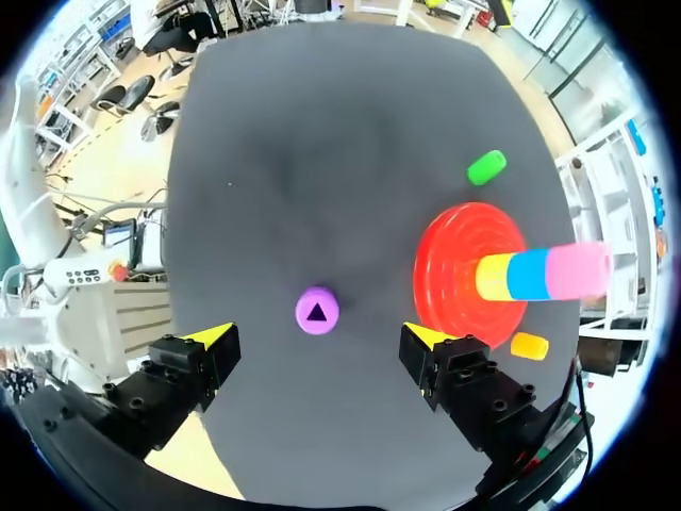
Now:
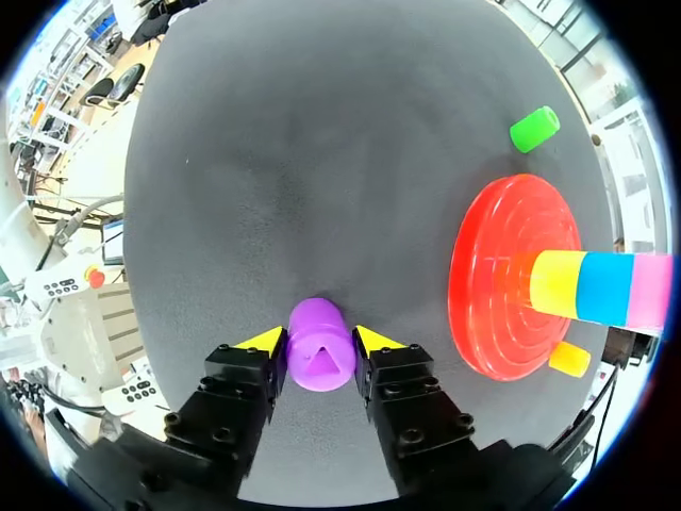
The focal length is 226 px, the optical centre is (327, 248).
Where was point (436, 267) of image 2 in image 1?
[405, 267]
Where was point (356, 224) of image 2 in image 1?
[353, 237]
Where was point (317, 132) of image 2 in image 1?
[329, 175]
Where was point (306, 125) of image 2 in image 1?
[322, 169]
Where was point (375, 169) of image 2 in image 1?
[365, 203]
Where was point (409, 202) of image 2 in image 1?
[387, 224]
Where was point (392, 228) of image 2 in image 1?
[375, 240]
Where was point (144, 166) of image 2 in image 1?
[190, 182]
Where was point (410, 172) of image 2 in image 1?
[388, 205]
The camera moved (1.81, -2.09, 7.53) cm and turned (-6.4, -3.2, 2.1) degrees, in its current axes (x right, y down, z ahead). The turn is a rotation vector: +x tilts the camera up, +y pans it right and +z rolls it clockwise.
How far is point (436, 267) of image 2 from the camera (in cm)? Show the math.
In image 1: (405, 267)
Lens distortion: too large to triangulate
Depth by eye ≈ 13.4 cm
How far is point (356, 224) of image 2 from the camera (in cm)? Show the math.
In image 1: (353, 237)
Lens distortion: small
With the camera's turn undone = (353, 237) rotated by (6.4, 3.2, -2.1) degrees = (365, 210)
Shift in y = 210 - 224 = -14 px
Pixels from centre = 210 - 248 = -38 px
Depth = (focal length × move down - pixels from centre × move ahead) / shift = (226 × (-2.09) - (-38) × 7.53) / (-14) = (-472.34 - (-286.14)) / (-14) = -186.2 / (-14) = 13.3 cm
